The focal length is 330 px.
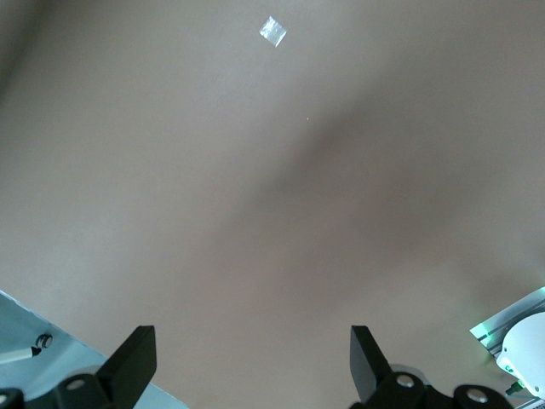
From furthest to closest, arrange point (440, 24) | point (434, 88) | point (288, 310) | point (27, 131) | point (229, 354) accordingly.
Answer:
1. point (229, 354)
2. point (288, 310)
3. point (27, 131)
4. point (434, 88)
5. point (440, 24)

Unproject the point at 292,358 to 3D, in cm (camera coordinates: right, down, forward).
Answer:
(3.6, 30.9, 67.7)

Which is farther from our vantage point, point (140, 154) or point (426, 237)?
point (426, 237)

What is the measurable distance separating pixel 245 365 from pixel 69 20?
0.669 metres

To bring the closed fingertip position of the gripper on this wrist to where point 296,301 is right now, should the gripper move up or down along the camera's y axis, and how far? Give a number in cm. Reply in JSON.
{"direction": "down", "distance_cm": 11.2}

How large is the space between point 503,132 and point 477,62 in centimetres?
11.3

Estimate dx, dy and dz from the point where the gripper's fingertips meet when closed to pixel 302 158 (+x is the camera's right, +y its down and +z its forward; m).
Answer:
(0.053, -0.138, 0.347)

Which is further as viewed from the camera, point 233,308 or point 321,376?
point 321,376

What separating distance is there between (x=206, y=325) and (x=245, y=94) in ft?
1.446

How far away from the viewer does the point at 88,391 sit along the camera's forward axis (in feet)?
0.328

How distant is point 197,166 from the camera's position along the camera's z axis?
520 mm

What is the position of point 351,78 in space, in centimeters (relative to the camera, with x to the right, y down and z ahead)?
(10.7, -18.2, 46.3)

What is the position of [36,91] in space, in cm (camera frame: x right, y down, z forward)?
(-35.1, -17.1, 48.1)

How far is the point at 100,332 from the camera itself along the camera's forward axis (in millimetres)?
664

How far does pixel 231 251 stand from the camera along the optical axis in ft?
1.903

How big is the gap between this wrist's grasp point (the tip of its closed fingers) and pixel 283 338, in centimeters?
53.2

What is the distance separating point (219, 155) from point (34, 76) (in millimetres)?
285

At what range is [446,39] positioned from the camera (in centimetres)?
44.0

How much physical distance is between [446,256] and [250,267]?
34.4 centimetres

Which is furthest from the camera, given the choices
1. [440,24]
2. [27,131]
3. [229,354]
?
[229,354]

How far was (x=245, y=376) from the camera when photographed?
701 mm

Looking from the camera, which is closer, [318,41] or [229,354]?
[318,41]

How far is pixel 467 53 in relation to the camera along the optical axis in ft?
1.462

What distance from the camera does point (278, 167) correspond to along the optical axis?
0.517 meters

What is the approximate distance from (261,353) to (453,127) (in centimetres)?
54.2

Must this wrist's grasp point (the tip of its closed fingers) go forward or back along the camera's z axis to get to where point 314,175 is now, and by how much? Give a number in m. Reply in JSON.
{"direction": "forward", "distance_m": 0.357}

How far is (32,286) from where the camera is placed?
62.2 cm
